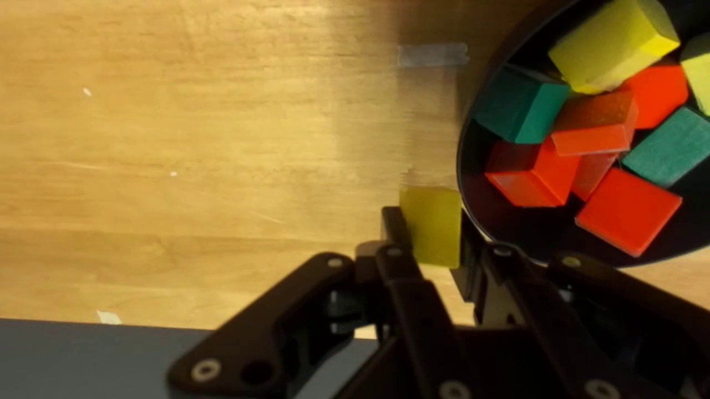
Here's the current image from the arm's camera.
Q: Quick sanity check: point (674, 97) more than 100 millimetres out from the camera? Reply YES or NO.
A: YES
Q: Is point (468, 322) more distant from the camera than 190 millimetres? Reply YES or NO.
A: YES
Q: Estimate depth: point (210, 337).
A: 90 millimetres
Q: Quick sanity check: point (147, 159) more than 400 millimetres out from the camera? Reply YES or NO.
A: NO
